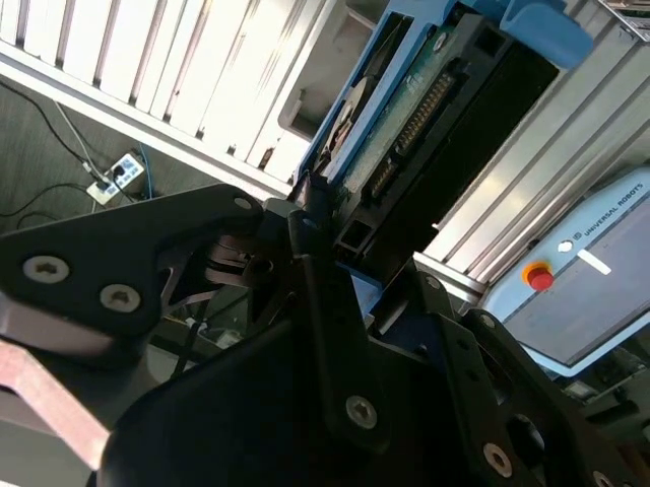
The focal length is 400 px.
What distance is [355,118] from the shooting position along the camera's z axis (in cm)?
16.3

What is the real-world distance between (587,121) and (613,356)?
5.623 ft

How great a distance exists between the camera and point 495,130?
10.1 centimetres

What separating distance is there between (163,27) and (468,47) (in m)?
0.411

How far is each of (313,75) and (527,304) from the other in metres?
0.418

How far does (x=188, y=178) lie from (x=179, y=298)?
1393 millimetres

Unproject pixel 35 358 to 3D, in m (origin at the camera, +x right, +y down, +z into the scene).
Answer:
(-0.045, 0.018, 0.062)

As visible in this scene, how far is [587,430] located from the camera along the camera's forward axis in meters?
0.090

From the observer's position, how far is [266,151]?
48.2 cm

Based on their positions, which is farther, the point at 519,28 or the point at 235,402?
the point at 519,28

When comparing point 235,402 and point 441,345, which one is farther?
point 441,345

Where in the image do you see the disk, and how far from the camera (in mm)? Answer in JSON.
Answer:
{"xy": [426, 100], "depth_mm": 103}

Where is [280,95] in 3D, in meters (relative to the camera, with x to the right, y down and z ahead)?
(-0.047, -0.161, 0.445)

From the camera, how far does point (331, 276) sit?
9.4 centimetres

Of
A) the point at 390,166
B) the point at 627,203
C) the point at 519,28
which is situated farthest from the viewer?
the point at 627,203

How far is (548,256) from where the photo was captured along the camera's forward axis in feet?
1.679

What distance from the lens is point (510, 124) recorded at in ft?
0.329

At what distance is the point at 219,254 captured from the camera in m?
0.103
